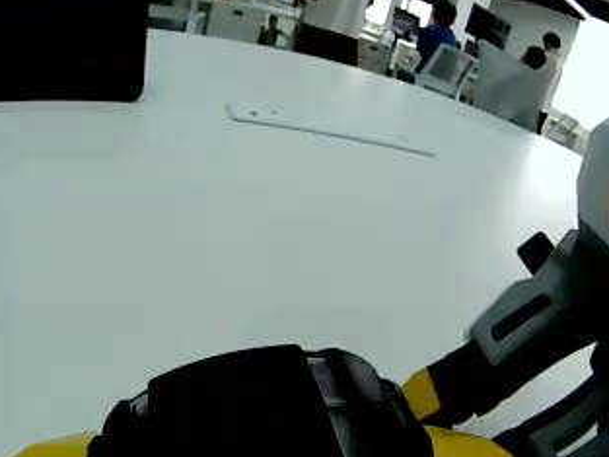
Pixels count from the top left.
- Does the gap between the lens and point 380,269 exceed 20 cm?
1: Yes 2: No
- 1
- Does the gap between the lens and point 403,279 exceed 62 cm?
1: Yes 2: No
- 2
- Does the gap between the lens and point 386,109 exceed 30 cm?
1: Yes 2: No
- 1
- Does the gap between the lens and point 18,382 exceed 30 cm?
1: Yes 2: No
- 2
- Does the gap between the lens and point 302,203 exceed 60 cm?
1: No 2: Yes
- 1
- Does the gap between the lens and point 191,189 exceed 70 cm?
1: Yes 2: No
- 2
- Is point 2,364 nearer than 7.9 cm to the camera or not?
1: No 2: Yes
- 1
